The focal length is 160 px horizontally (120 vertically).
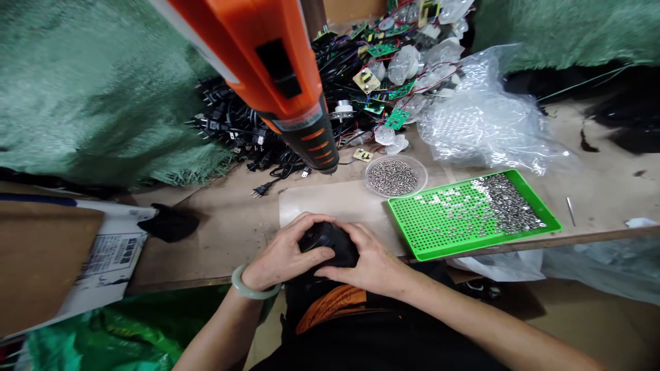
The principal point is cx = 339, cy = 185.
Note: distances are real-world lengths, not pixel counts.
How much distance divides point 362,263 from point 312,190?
0.21m

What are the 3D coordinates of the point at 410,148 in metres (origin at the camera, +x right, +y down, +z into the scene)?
(0.162, -0.112, 0.371)

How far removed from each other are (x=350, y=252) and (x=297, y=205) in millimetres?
179

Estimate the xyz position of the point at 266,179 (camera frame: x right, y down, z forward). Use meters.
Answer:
(-0.174, -0.022, 0.392)

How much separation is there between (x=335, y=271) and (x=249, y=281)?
11.4 cm

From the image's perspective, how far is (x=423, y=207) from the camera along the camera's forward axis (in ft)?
1.06

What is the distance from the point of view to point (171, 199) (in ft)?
1.35

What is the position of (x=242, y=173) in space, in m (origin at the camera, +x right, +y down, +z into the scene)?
(-0.241, -0.041, 0.405)

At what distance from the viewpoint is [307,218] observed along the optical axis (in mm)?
248

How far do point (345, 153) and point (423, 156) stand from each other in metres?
0.17

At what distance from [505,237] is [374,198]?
0.813ft

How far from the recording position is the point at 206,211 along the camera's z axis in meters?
0.40

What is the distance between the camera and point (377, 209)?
337 millimetres

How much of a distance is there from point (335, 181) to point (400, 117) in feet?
0.67

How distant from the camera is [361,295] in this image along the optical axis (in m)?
0.32

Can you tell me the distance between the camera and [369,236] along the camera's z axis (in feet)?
0.83

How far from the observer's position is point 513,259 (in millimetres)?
550

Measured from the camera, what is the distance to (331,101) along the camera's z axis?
1.008ft

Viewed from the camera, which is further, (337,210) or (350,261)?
(337,210)
